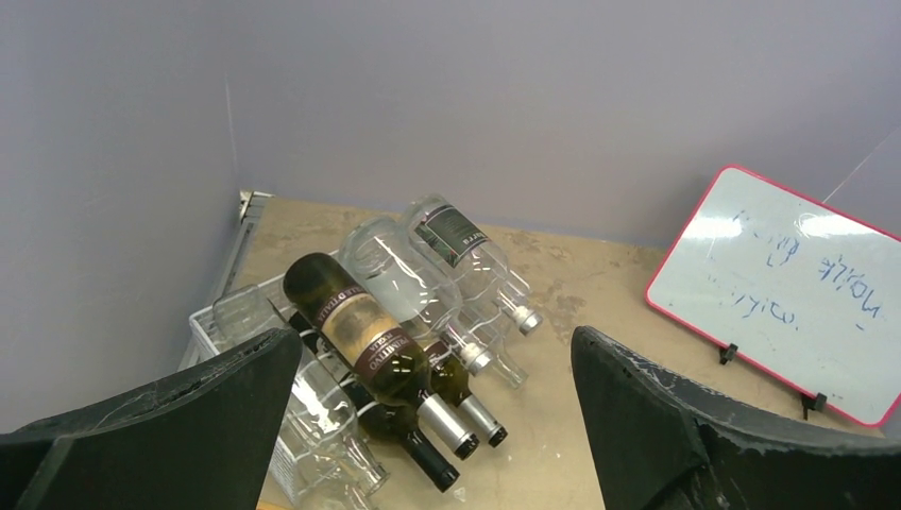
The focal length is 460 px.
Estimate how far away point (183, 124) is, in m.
0.57
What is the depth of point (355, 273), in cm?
57.8
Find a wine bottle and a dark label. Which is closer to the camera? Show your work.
Wine bottle: pixel (383, 356), depth ≈ 47.9 cm
Dark label: pixel (448, 233), depth ≈ 60.2 cm
Depths: 47.9 < 60.2
Closer to the camera: wine bottle
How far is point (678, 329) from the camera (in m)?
0.85
